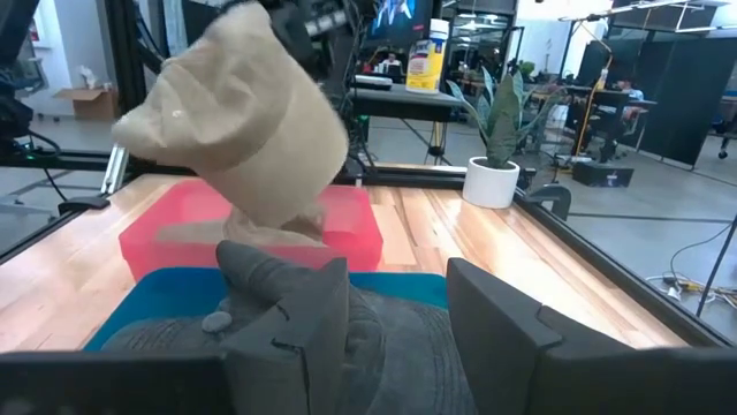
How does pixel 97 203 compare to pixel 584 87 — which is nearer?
pixel 97 203

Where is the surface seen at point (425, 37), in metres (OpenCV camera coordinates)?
(0.163, -0.468, 1.011)

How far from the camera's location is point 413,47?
3.513ft

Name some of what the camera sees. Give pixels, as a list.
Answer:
- dark hat (380,347)
- red bin (358,225)

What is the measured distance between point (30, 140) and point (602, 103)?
4038 millimetres

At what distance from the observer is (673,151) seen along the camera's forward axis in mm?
3616

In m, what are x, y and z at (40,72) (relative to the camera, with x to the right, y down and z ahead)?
(-3.043, -1.287, 3.461)

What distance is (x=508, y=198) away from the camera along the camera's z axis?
705 mm

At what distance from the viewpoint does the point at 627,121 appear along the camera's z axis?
3.429 m

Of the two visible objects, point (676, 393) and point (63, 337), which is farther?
point (63, 337)

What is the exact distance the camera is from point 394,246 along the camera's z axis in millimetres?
531

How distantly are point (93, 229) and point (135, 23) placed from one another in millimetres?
358

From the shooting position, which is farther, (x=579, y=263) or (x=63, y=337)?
(x=579, y=263)

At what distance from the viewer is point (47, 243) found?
459 millimetres

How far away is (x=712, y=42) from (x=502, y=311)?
15.242ft

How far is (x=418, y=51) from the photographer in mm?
1074

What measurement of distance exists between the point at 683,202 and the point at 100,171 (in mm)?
4179

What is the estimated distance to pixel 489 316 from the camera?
0.251 ft
